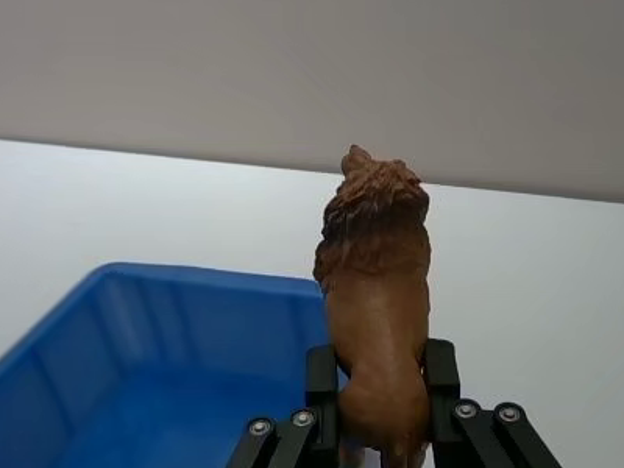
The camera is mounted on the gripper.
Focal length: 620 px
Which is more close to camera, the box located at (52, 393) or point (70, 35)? the box located at (52, 393)
